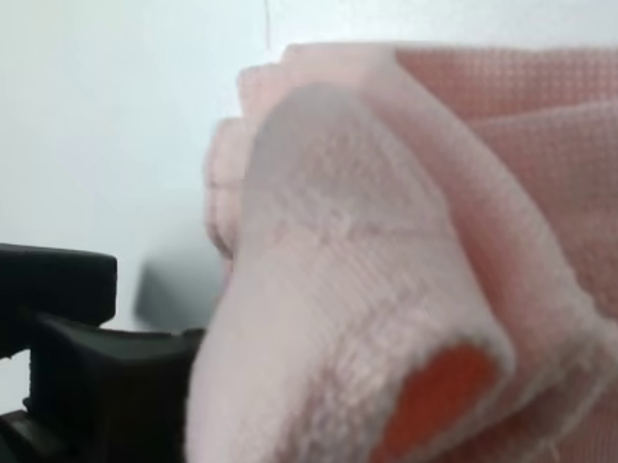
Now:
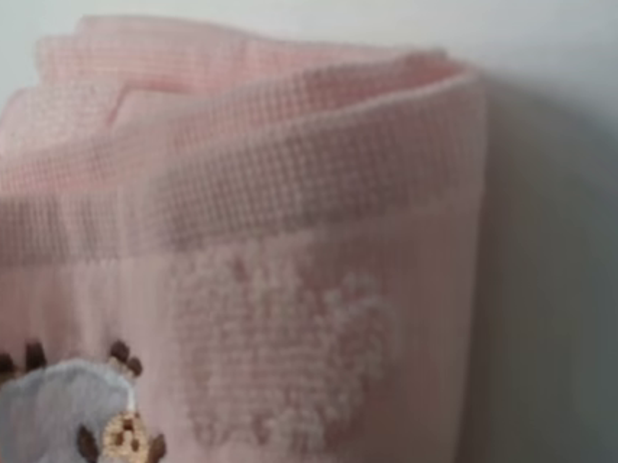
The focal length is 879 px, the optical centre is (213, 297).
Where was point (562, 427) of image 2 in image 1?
out of view
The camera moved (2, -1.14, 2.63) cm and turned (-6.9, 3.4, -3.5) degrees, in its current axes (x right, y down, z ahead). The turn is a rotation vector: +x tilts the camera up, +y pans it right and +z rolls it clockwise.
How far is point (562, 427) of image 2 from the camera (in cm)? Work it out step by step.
Match in image 1: out of view, so can't triangulate
Depth by eye ≈ 12.0 cm
